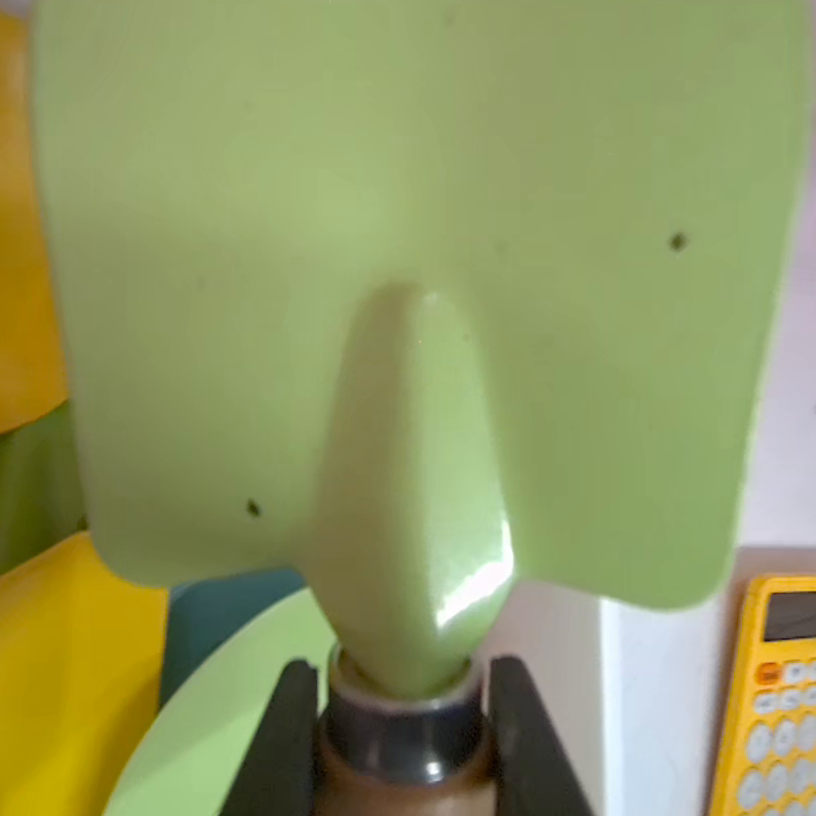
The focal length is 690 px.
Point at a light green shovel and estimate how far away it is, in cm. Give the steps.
Pixel: (419, 138)
Edges: (42, 208), (797, 208)
Size in the image = 797 − 42 = 755 px
Actual size ≈ 6.3 cm
Depth = focal length × actual size ÷ size in the image = 690 × 6.3 ÷ 755 = 5.8 cm
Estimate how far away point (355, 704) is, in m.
0.070
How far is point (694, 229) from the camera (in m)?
0.057
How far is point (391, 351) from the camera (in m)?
0.062
